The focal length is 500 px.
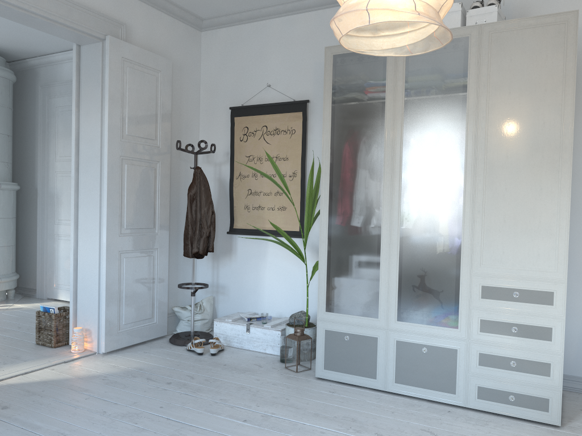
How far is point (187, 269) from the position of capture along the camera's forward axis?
15.2ft

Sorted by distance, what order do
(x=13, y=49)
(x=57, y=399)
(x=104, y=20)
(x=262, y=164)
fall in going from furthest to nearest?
1. (x=13, y=49)
2. (x=262, y=164)
3. (x=104, y=20)
4. (x=57, y=399)

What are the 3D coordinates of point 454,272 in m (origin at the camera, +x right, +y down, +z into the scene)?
(1.72, 0.48, 5.30)

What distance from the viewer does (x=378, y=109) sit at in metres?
6.20

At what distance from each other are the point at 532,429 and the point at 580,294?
41.6 inches

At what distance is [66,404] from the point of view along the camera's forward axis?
110 inches

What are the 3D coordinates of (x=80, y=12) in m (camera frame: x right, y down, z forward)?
(-1.46, -1.49, 3.49)

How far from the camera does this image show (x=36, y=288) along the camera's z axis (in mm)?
6054

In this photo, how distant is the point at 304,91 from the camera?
4.17m

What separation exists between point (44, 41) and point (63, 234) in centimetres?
207

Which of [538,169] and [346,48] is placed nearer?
[346,48]

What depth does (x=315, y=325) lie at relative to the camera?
152 inches

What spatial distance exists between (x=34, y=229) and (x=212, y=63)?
3.15 meters

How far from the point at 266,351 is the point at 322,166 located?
154 cm

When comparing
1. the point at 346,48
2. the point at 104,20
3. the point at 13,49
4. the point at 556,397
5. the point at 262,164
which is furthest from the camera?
the point at 13,49

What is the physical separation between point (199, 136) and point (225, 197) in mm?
652

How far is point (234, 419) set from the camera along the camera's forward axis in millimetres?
2657

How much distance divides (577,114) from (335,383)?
232 centimetres

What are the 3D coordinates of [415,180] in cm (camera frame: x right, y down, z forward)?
(137, -51, 555)

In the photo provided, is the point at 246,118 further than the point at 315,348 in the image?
Yes

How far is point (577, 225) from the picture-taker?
10.6 ft

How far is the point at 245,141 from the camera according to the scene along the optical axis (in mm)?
4418
